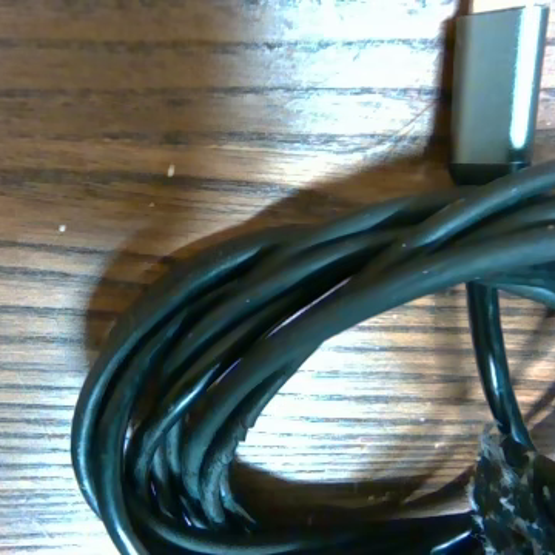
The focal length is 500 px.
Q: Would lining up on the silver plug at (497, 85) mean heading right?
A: yep
